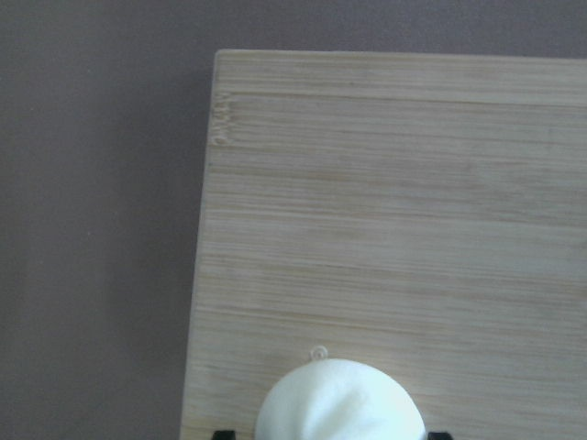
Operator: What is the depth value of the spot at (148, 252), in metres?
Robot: Roughly 0.194 metres
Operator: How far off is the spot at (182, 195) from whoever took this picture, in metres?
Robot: Roughly 0.193 metres
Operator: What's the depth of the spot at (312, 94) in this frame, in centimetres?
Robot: Roughly 17.4 centimetres
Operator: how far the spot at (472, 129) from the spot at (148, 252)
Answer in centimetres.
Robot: Roughly 14.9 centimetres
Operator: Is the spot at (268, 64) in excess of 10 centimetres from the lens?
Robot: Yes
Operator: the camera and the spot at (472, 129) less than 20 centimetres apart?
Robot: Yes
